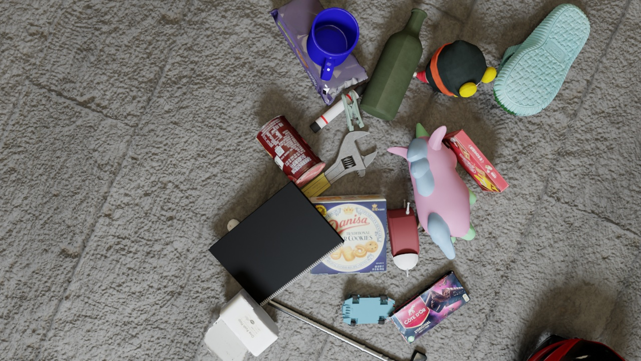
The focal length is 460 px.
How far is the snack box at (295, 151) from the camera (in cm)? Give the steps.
Opposite edges: (265, 123), (313, 178)
Real span: about 13.4 cm
Apparent span = sqrt((313 - 265)^2 + (178 - 123)^2) = 73 px
Distance = focal length * real span / apparent span = 460 * 13.4 / 73 = 84.4 cm
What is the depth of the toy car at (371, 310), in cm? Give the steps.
Opposite edges: (341, 308), (394, 308)
Real span: about 10.2 cm
Apparent span = 394 - 341 = 53 px
Distance = focal length * real span / apparent span = 460 * 10.2 / 53 = 88.5 cm
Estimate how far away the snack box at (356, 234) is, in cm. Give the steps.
Opposite edges: (348, 195), (348, 273)
Real span: about 14.6 cm
Apparent span = 273 - 195 = 78 px
Distance = focal length * real span / apparent span = 460 * 14.6 / 78 = 86.1 cm
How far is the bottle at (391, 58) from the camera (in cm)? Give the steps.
Opposite edges: (422, 9), (374, 117)
Real span: about 21.8 cm
Apparent span = sqrt((422 - 374)^2 + (117 - 9)^2) = 118 px
Distance = focal length * real span / apparent span = 460 * 21.8 / 118 = 85.0 cm
